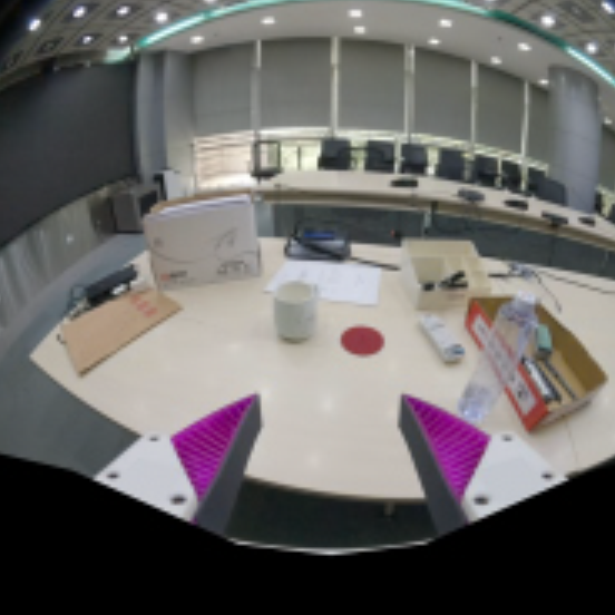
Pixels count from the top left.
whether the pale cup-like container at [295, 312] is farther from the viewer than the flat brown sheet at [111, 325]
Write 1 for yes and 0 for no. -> 0
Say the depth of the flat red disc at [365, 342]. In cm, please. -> It's 59.1 centimetres away.
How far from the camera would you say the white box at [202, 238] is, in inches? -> 28.6 inches.
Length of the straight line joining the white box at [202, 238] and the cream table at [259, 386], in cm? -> 43.3 centimetres or so.
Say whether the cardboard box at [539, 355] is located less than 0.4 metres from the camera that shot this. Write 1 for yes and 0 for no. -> 0
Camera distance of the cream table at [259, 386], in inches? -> About 19.9 inches from the camera.
